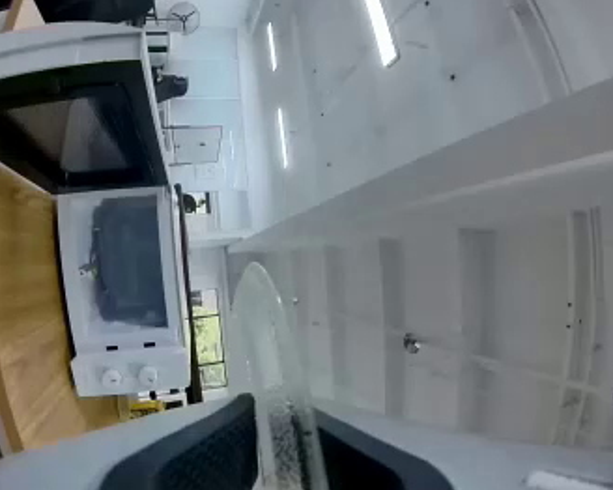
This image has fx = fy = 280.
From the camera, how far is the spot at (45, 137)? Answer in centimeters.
In camera coordinates, the spot at (45, 137) has a depth of 26.9 centimetres.
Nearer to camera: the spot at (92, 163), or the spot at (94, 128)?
Of the spot at (92, 163) and the spot at (94, 128), the lower depth value goes to the spot at (94, 128).
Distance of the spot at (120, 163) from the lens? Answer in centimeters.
The range from the camera to the spot at (120, 163) is 40.4 centimetres.
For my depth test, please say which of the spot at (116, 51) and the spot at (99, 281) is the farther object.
Of the spot at (116, 51) and the spot at (99, 281), the camera is farther from the spot at (99, 281).
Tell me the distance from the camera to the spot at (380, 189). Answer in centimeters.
From where the picture was taken, the spot at (380, 189) is about 179.4 centimetres away.
